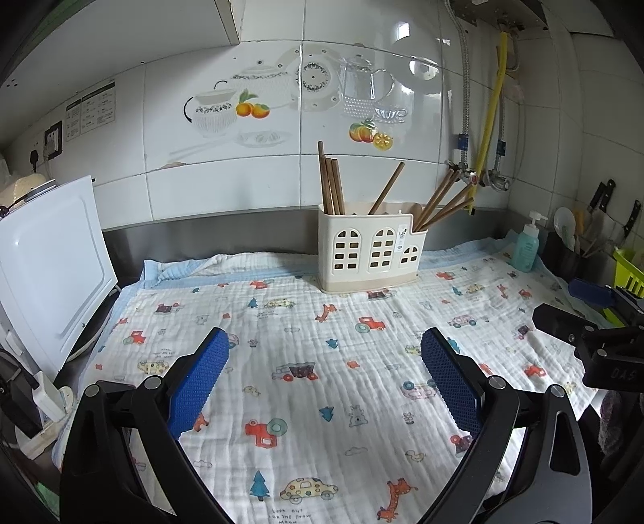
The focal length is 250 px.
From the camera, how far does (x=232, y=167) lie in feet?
1.440

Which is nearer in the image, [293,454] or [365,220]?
[293,454]

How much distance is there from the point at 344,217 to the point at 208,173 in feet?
0.948

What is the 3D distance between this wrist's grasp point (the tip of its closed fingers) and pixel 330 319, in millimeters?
243

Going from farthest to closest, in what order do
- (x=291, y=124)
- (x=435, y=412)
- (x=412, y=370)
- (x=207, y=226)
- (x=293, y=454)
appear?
(x=207, y=226)
(x=291, y=124)
(x=412, y=370)
(x=435, y=412)
(x=293, y=454)

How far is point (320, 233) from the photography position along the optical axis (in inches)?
15.71

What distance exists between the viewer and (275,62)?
357 millimetres

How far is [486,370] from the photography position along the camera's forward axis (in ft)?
0.859

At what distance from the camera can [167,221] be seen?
17.04 inches

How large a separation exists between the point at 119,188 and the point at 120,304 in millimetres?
250

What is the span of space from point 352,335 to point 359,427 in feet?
0.464

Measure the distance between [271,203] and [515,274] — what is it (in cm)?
60.2

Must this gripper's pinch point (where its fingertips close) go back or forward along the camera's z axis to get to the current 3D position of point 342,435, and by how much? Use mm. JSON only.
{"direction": "forward", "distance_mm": 74}

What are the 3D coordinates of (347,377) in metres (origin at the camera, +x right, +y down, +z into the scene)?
(0.027, 0.139, 0.274)

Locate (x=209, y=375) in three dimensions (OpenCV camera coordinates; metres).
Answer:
(-0.045, 0.044, 0.081)

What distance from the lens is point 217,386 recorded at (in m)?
0.246

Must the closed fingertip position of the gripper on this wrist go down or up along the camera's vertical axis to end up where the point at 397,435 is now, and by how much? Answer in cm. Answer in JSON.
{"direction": "down", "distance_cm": 14.4}

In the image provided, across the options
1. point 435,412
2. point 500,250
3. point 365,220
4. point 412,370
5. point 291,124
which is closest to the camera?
point 435,412

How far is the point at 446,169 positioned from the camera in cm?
53.5

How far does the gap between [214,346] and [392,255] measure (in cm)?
36.7

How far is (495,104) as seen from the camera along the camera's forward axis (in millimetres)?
399

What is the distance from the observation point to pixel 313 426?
8.42 inches

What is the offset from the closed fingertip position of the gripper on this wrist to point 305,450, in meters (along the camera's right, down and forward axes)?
(-0.018, 0.148, 0.058)

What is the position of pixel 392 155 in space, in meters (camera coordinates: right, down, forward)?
(0.148, -0.230, 0.495)

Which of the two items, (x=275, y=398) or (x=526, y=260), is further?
(x=526, y=260)

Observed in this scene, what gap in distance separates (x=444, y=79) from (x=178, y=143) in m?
0.607

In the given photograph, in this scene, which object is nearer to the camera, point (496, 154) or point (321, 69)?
point (321, 69)
